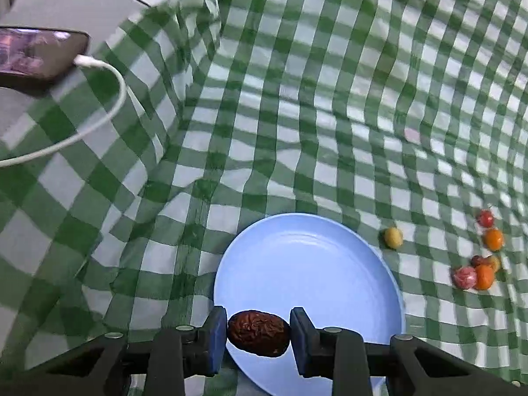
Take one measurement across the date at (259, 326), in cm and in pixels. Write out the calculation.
Physical size ≈ 1.9 cm
Edge pixels: (253, 354), (263, 311)
Apparent size = √((263 - 253)² + (354 - 311)²) = 44 px
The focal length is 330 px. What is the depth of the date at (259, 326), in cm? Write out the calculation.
Depth = focal length × physical size / apparent size = 330 × 1.9 / 44 = 14.2 cm
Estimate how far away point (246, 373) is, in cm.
24.2
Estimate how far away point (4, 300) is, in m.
0.137
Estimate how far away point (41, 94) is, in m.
0.181
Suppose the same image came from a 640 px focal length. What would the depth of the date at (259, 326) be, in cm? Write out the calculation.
Depth = focal length × physical size / apparent size = 640 × 1.9 / 44 = 27.6 cm
